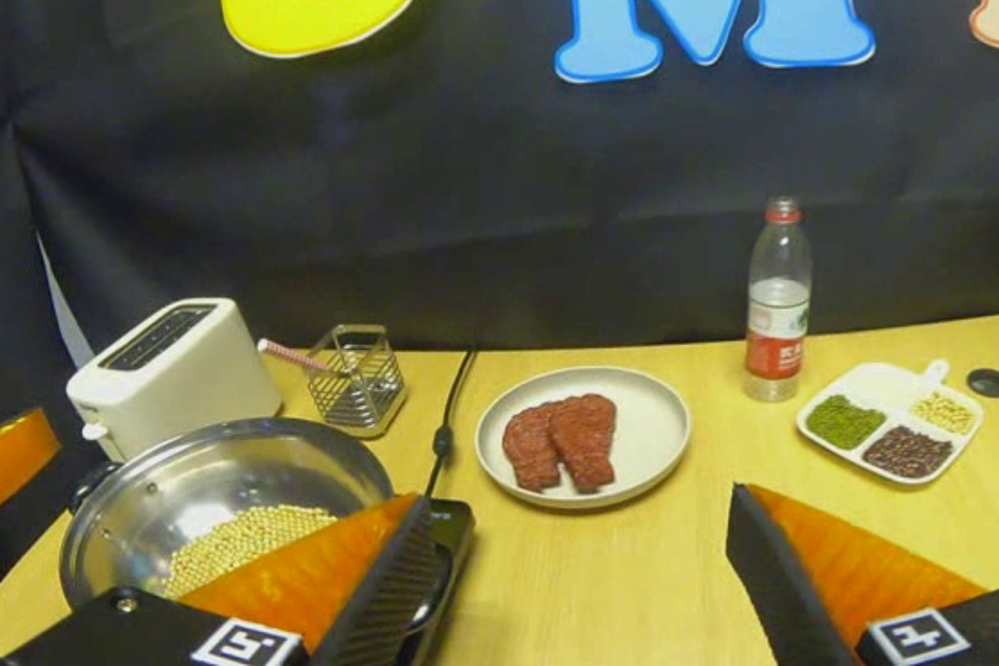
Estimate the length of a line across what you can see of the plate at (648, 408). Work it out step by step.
Physical size ≈ 20.2 cm
Opposite edges: (476, 438), (687, 438)
Size in the image = 687 - 476 = 211 px
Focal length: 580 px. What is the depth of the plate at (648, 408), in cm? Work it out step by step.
Distance = focal length · physical size / size in the image = 580 · 20.2 / 211 = 55.5 cm
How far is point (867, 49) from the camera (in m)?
0.517
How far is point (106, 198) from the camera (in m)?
0.653
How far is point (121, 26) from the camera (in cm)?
55.5
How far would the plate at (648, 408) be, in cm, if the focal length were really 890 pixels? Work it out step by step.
Distance = focal length · physical size / size in the image = 890 · 20.2 / 211 = 85.2 cm
